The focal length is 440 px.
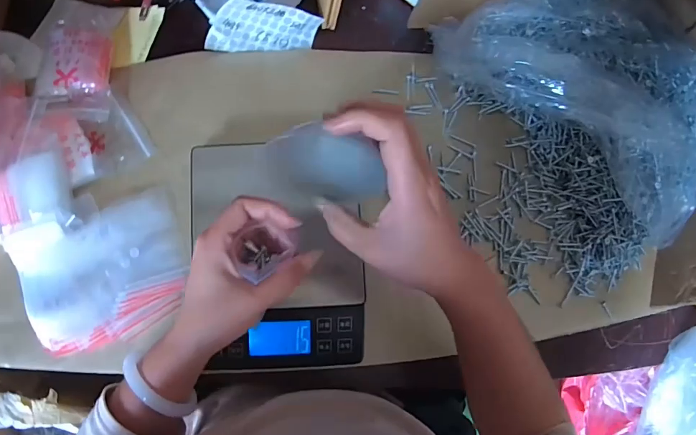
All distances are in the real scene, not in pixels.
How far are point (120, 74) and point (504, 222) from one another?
0.481 metres

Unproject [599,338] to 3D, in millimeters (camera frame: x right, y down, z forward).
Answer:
(339, 147, 496)

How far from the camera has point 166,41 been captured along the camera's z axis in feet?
1.553

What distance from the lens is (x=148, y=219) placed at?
42.2 centimetres

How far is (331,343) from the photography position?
1.369ft

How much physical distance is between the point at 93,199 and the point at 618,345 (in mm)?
673

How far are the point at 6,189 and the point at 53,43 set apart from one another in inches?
7.23

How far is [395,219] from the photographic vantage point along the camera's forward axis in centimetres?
27.1

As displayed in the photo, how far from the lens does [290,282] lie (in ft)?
0.990

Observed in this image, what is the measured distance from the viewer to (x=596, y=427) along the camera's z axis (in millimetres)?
672

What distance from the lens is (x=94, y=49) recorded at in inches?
16.45

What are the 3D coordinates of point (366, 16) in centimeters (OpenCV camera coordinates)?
(3.4, -25.8, 53.1)

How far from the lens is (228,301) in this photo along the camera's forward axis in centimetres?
28.4

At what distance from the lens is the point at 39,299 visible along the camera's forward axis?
36.2 cm

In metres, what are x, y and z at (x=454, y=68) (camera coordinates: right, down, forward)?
(0.138, -0.181, 0.514)
